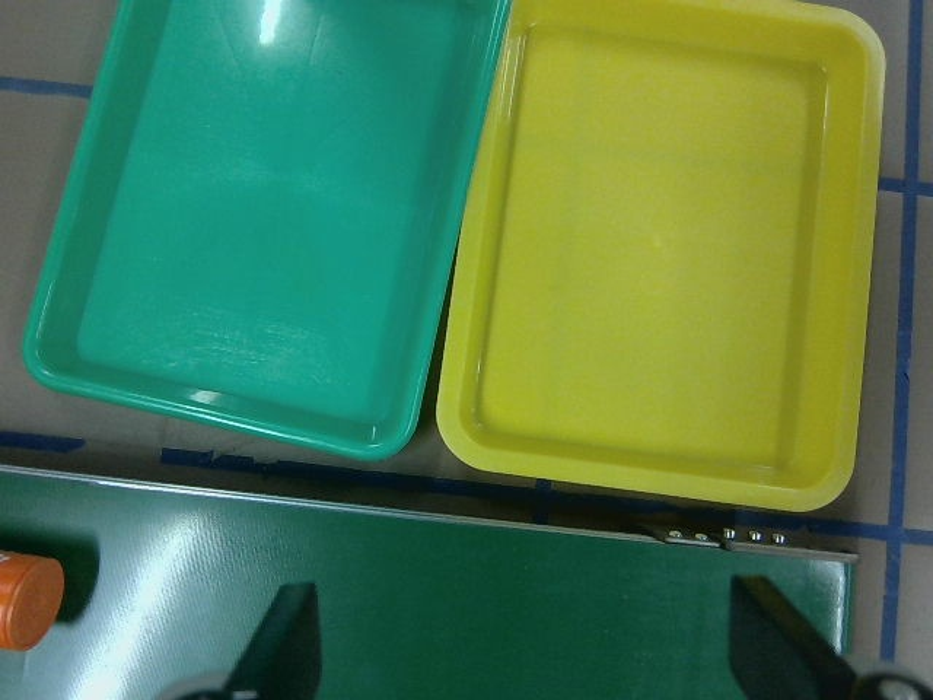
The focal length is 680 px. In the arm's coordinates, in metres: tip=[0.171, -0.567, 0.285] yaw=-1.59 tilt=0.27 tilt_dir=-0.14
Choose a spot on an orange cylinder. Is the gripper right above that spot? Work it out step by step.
Orange cylinder: at (31, 579)
Where the gripper would land: (481, 513)
Error right in the image ≈ -0.230 m
Error up in the image ≈ -0.026 m
Image right, in the arm's axes = (cos(yaw), sin(yaw)) = (cos(-1.59), sin(-1.59)) = (-0.019, -1.000)
Image up, in the arm's axes = (-sin(yaw), cos(yaw)) = (1.000, -0.019)
Move = error right × image right + error up × image up = -0.230 × (-0.019, -1.000) + (-0.026) × (1.000, -0.019) = (-0.022, 0.230) m
New position = tip + move = (0.171, -0.567) + (-0.022, 0.230) = (0.149, -0.337) m
Distance to move = √((-0.022)² + 0.230²) = 0.231 m
Lined up (within 0.02 m)? 0.231 ≥ 0.02, so no
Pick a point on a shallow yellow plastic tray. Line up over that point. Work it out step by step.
Shallow yellow plastic tray: at (659, 305)
Where the gripper would land: (481, 513)
Error right in the image ≈ 0.124 m
Error up in the image ≈ 0.128 m
Image right, in the arm's axes = (cos(yaw), sin(yaw)) = (cos(-1.59), sin(-1.59)) = (-0.019, -1.000)
Image up, in the arm's axes = (-sin(yaw), cos(yaw)) = (1.000, -0.019)
Move = error right × image right + error up × image up = 0.124 × (-0.019, -1.000) + 0.128 × (1.000, -0.019) = (0.126, -0.126) m
New position = tip + move = (0.171, -0.567) + (0.126, -0.126) = (0.297, -0.693) m
Distance to move = √(0.126² + (-0.126)²) = 0.178 m
Lined up before the move (within 0.02 m)? 0.178 ≥ 0.02, so no
